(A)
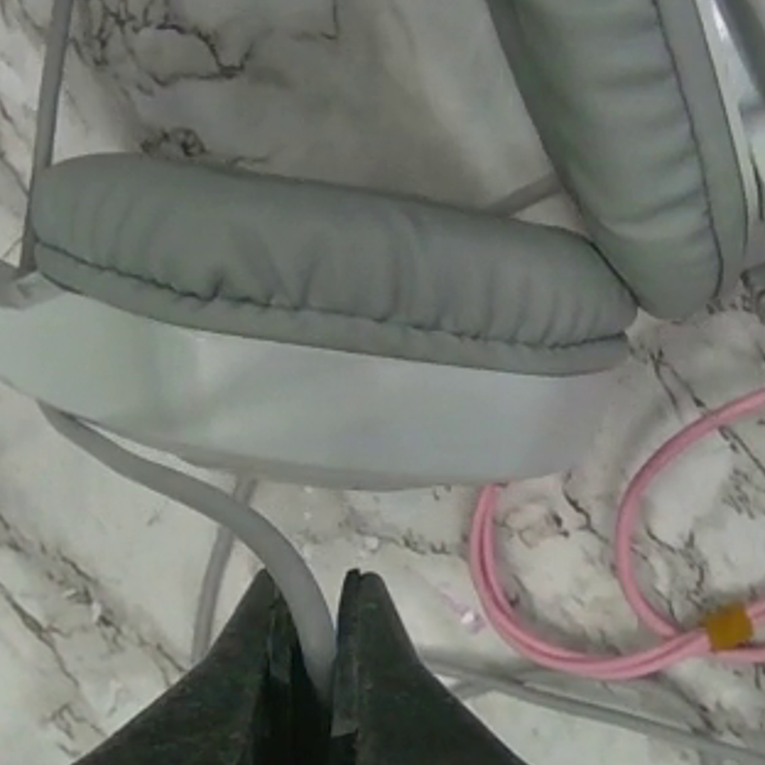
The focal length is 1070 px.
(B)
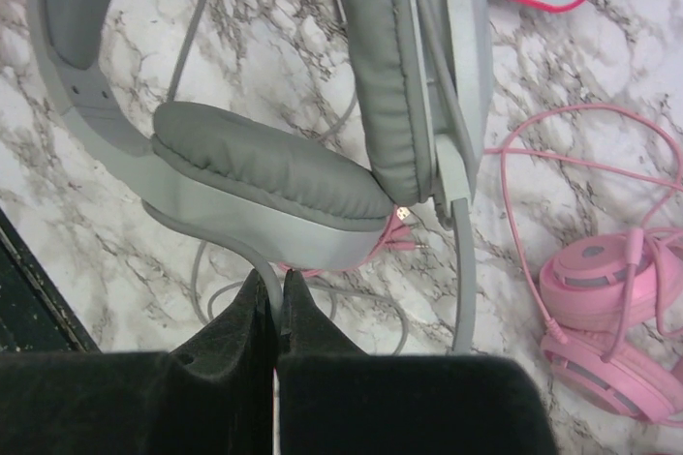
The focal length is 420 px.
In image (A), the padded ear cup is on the left.
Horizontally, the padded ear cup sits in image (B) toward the left.
